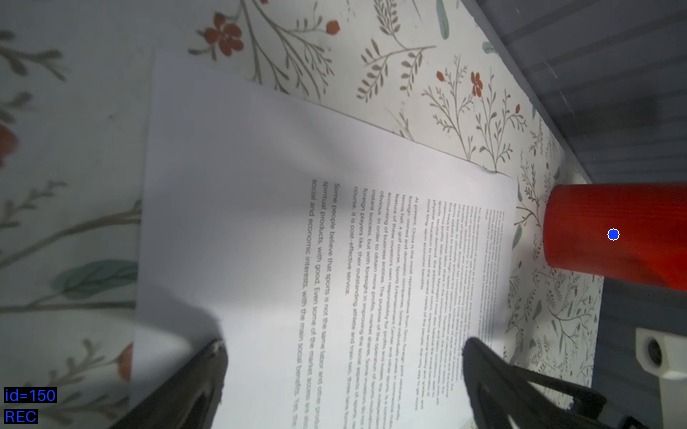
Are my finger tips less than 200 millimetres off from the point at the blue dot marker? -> nope
